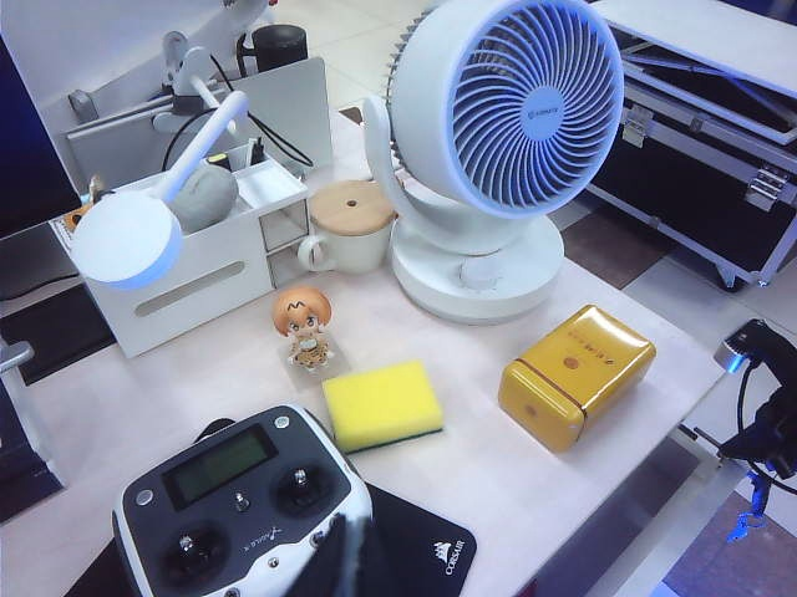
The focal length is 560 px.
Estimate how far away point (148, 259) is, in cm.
34.0
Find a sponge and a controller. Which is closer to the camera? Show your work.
Sponge: pixel (382, 406), depth ≈ 53.0 cm
Controller: pixel (237, 498), depth ≈ 43.8 cm
Depths: 43.8 < 53.0
Closer: controller
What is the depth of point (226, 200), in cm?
56.9
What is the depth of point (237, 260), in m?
0.615
